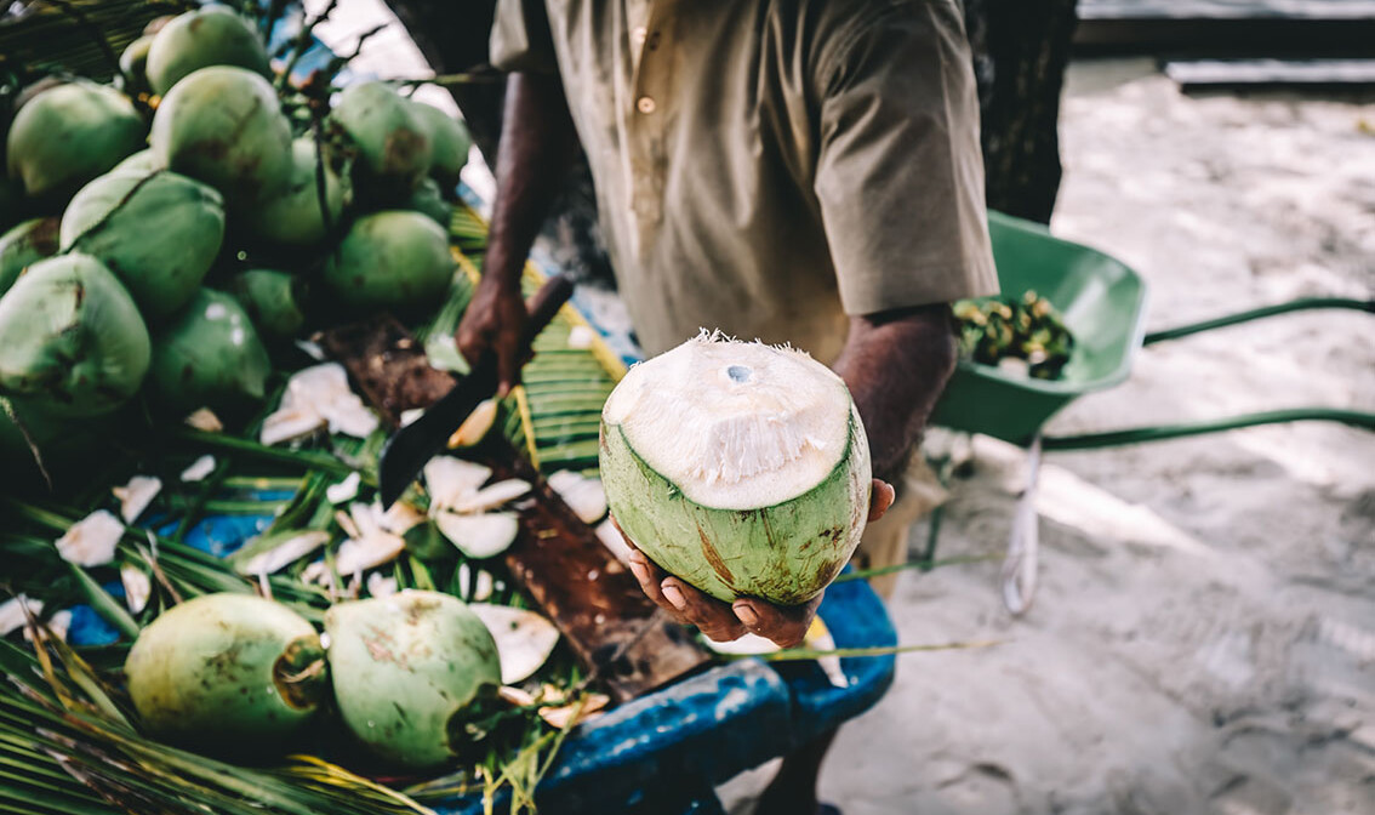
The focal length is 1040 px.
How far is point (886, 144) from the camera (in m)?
0.935
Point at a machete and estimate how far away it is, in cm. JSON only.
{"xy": [458, 402], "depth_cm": 113.4}
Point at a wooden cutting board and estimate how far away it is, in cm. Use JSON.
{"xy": [542, 534], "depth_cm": 110.4}
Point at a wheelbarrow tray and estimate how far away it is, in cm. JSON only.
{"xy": [1083, 311], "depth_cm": 184.9}
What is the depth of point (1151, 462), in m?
2.210
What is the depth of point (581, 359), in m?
1.405
